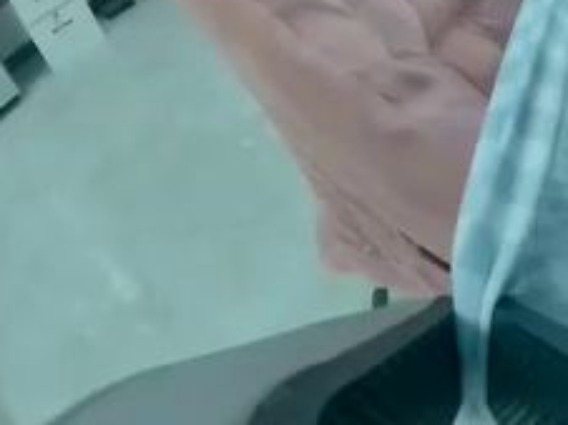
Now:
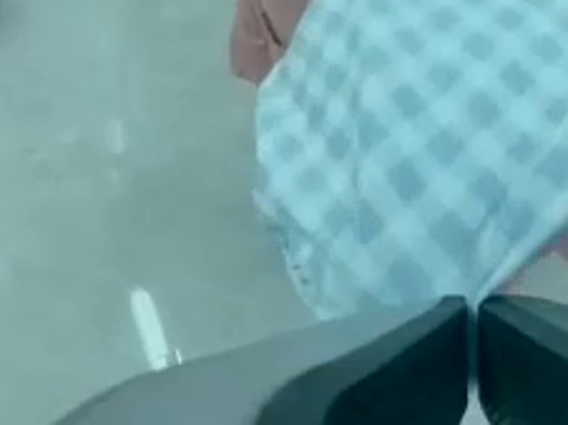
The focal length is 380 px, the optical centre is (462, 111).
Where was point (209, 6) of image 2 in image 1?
[176, 139]
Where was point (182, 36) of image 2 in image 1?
[171, 190]
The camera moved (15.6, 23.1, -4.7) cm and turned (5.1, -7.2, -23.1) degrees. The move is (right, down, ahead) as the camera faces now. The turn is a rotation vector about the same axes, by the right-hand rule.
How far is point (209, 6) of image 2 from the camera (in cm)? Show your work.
Match in image 1: (176, 139)
Lens distortion: too large to triangulate
Depth ≈ 122.9 cm
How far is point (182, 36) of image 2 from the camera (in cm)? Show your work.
Match in image 1: (171, 190)
Lens distortion: too large to triangulate
Depth ≈ 106.2 cm
